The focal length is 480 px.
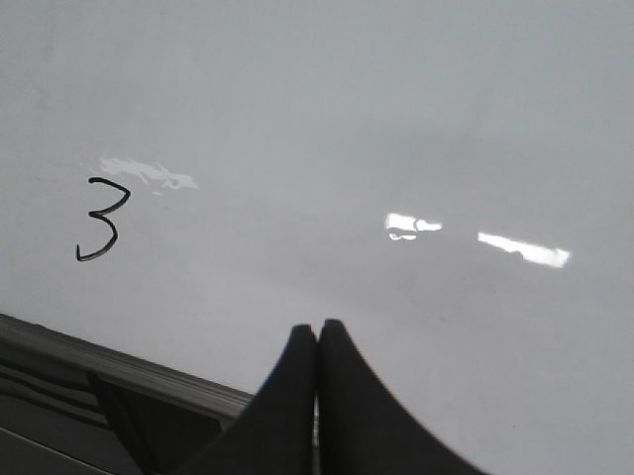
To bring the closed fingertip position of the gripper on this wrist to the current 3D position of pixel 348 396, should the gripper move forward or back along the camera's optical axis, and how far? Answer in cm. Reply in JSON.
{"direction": "back", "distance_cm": 3.5}

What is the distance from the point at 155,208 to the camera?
344 mm

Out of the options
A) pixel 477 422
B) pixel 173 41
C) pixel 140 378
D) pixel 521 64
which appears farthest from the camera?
pixel 140 378

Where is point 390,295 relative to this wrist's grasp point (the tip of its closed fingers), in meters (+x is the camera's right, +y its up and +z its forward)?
(0.043, -0.011, 0.187)

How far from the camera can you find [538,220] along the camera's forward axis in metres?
0.278

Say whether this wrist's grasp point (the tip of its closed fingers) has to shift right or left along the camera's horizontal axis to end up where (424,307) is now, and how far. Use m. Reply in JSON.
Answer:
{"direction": "right", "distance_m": 0.063}

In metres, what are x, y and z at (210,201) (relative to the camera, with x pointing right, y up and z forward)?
(-0.075, 0.018, 0.331)

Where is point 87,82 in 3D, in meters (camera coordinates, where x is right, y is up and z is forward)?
(-0.167, 0.103, 0.350)

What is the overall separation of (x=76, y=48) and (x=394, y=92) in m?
0.231

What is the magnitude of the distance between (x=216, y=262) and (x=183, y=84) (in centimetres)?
12.2

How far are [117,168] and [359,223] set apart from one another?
0.590 feet

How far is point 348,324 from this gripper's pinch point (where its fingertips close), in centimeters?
19.9

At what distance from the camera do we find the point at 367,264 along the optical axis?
306 mm

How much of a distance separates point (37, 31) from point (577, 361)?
1.395 ft

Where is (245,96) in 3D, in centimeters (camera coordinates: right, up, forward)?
(-4.9, 8.5, 31.6)

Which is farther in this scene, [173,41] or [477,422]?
[173,41]

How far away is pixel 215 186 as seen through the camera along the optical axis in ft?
1.078

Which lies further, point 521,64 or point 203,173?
point 203,173

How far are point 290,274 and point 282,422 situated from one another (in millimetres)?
247

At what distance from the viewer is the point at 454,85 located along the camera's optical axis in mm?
282

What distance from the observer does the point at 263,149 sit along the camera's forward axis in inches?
12.47

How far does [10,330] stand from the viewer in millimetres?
385

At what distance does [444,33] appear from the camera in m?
0.281

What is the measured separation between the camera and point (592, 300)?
0.275 meters

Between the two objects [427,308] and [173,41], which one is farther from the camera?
[173,41]

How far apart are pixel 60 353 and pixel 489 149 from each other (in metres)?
0.339

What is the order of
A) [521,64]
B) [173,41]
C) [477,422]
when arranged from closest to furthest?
[521,64]
[477,422]
[173,41]
